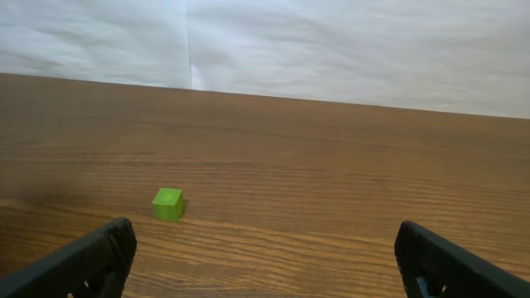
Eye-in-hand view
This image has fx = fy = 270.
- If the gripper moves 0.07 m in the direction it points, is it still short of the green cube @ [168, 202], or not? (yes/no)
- yes
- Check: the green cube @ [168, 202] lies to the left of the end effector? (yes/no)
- yes
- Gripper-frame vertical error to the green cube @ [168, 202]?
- down by 0.124 m
